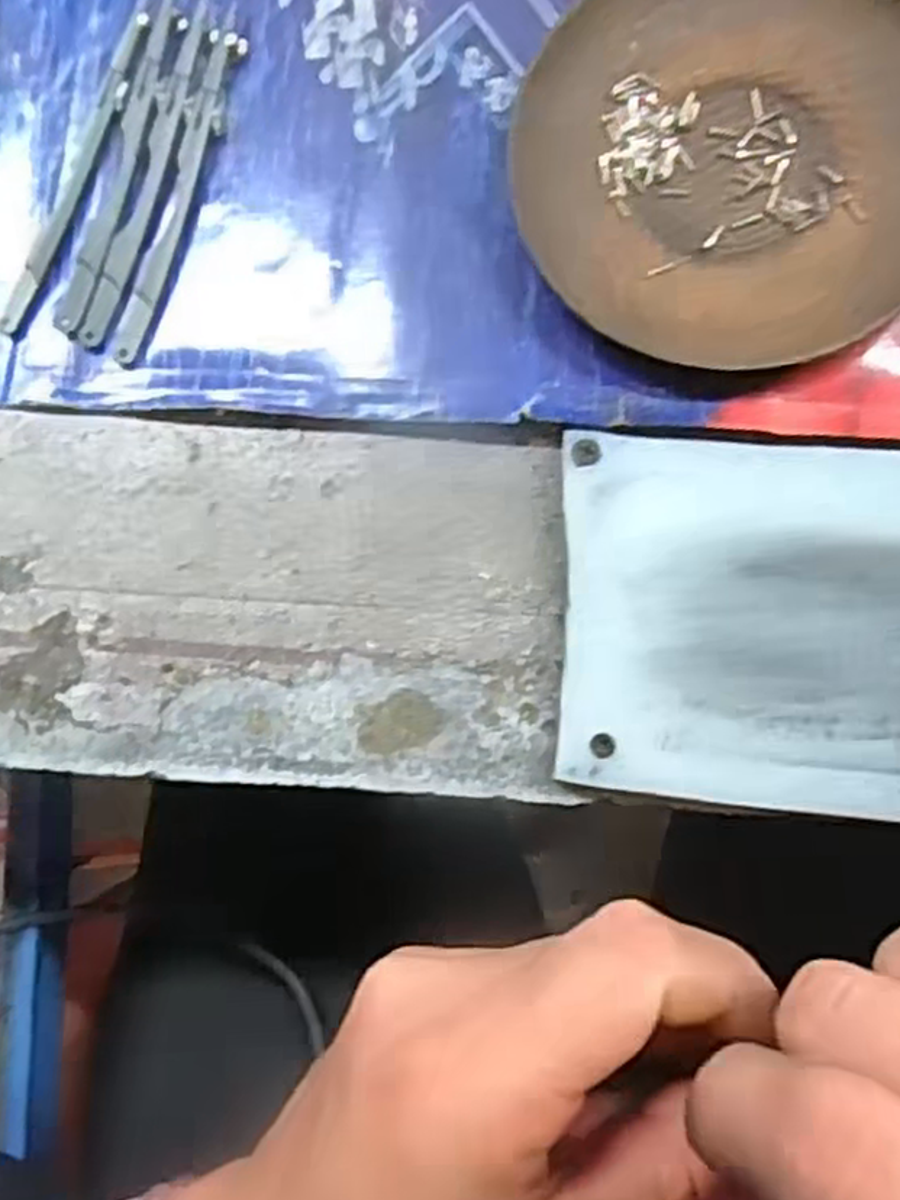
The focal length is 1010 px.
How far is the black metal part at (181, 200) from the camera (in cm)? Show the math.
Opposite edges: (237, 34), (124, 369)
Actual size: about 10.0 cm
Size in pixels = sqrt((237 - 124)^2 + (369 - 34)^2) = 354 px
Depth = focal length * actual size / size in pixels = 1010 * 10.0 / 354 = 28.5 cm
